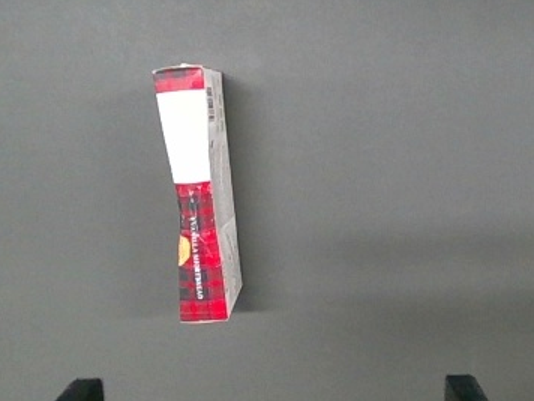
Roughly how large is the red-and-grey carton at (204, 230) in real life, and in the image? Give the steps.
Real span ≈ 21.5 cm
Edges: (186, 66), (215, 322)
Span in pixels = √((215 − 186)² + (322 − 66)²) = 258 px
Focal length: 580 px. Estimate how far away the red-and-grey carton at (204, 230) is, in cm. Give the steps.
Depth = focal length × real span ÷ span in pixels = 580 × 21.5 ÷ 258 = 48.3 cm
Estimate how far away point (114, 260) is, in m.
0.550
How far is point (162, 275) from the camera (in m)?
0.558
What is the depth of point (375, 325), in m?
0.565
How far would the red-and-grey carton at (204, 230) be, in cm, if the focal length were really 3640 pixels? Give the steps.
Depth = focal length × real span ÷ span in pixels = 3640 × 21.5 ÷ 258 = 303.3 cm
